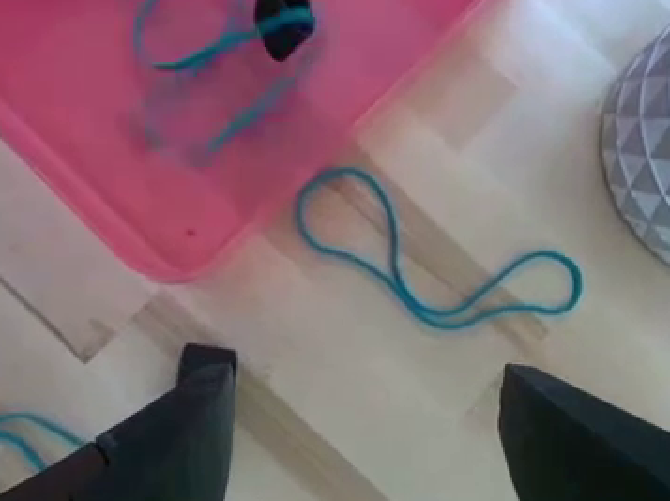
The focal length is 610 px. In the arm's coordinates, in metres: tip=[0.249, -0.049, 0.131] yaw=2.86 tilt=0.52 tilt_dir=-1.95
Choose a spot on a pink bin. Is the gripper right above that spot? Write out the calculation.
Pink bin: pixel (14, 21)
Spot straight below the gripper: (328, 392)
Gap right in the image ≈ -0.137 m
Gap up in the image ≈ 0.158 m
Image right, in the arm's axes = (cos(yaw), sin(yaw)) = (cos(2.86), sin(2.86)) = (-0.961, 0.278)
Image up, in the arm's axes = (-sin(yaw), cos(yaw)) = (-0.278, -0.961)
Move = gap right × image right + gap up × image up = -0.137 × (-0.961, 0.278) + 0.158 × (-0.278, -0.961) = (0.088, -0.190) m
Goal = tip + move = (0.249, -0.049) + (0.088, -0.190) = (0.337, -0.239) m
Length of the move = √(0.088² + (-0.190)²) = 0.209 m
Lined up (within 0.02 m)? 0.209 ≥ 0.02, so no
